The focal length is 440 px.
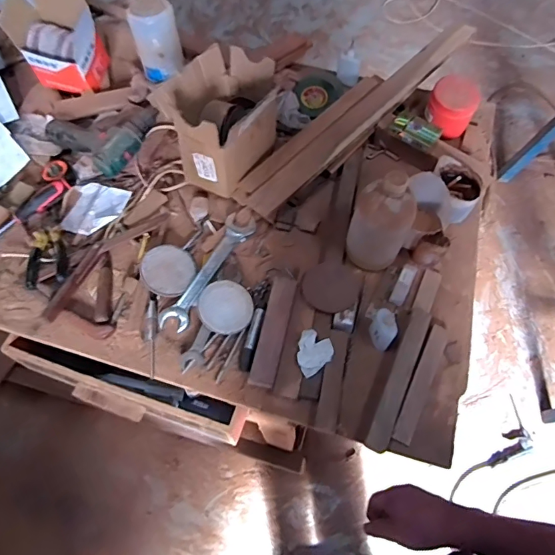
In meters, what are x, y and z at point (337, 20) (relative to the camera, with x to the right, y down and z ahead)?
(0.290, -1.234, 2.126)

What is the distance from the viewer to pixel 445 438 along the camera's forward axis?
0.672 metres

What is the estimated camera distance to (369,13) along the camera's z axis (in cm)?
224.5

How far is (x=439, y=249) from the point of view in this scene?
0.771m

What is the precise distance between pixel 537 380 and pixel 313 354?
1046 millimetres

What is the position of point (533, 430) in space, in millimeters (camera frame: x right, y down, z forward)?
(766, 457, 1323)

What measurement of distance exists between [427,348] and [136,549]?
0.958 m

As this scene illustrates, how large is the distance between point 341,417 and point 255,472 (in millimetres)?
700

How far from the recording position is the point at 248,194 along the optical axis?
84.5cm

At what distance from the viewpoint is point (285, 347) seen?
709mm

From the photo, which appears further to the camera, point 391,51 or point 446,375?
point 391,51

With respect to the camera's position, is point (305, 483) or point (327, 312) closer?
point (327, 312)

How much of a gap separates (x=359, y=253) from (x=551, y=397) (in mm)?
1017

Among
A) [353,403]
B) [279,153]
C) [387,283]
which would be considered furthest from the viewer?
[279,153]

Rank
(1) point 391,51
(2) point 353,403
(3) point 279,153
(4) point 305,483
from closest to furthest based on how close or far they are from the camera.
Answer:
(2) point 353,403, (3) point 279,153, (4) point 305,483, (1) point 391,51

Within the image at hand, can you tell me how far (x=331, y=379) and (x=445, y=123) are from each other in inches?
22.74

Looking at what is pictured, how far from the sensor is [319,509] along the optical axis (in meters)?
1.217

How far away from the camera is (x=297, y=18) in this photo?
216.2 cm

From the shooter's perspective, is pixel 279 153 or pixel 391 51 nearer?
pixel 279 153

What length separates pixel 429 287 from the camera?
0.789m

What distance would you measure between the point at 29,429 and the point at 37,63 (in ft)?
3.189

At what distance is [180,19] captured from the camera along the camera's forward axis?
7.570 ft

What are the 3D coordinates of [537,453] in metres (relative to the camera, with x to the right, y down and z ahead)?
(0.758, 0.513, 1.290)
